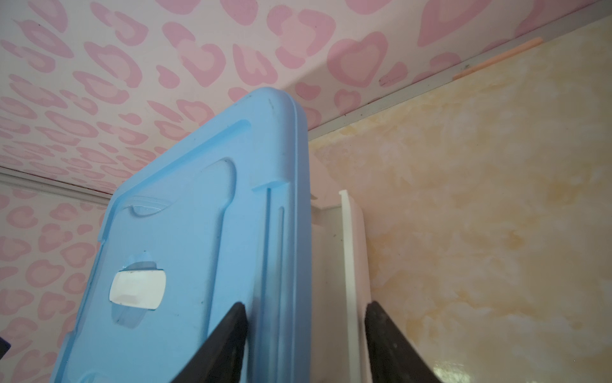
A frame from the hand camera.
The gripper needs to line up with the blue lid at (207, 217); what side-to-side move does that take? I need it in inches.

About 2.4in to the left.

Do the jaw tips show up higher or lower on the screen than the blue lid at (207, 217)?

The jaw tips are lower in the 2D image.

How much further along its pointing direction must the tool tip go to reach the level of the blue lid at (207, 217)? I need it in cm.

About 5.6cm along the axis.

